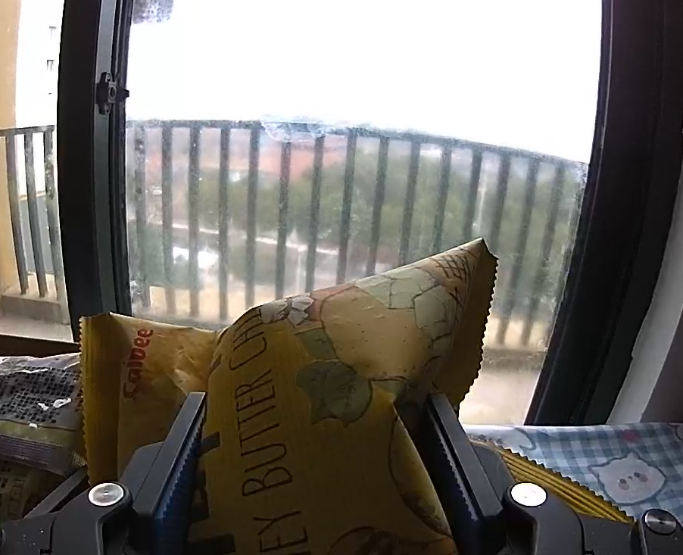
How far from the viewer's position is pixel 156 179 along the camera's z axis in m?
0.655

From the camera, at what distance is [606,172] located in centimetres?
59.2

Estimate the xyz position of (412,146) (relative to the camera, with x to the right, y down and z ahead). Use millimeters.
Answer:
(100, -184, 633)

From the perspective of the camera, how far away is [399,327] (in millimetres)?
105

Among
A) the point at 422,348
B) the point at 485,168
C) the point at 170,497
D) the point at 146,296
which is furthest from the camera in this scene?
the point at 146,296

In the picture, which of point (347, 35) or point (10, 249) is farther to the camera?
point (10, 249)

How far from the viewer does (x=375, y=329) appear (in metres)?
0.103

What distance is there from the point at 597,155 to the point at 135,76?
2.280ft

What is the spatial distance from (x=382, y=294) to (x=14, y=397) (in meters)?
0.136

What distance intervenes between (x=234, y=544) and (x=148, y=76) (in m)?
0.680

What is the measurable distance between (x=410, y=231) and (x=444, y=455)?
0.604 meters

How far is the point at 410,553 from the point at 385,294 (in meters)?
0.061

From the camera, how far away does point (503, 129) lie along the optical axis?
0.620 m

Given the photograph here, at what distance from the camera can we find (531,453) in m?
0.486

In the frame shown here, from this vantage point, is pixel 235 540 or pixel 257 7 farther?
pixel 257 7

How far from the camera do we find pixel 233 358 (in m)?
0.105

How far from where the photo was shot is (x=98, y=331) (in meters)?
0.142

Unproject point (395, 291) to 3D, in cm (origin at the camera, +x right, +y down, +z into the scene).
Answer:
(1.3, 0.3, 11.5)

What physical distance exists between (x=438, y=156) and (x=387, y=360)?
58.7cm

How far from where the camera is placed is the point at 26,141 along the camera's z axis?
1.950 meters

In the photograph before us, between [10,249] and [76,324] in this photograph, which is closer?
[76,324]

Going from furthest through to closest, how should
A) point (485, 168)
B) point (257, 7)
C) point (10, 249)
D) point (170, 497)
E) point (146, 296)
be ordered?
1. point (10, 249)
2. point (146, 296)
3. point (485, 168)
4. point (257, 7)
5. point (170, 497)

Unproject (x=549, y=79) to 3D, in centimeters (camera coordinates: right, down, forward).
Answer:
(30.6, -28.9, 59.1)
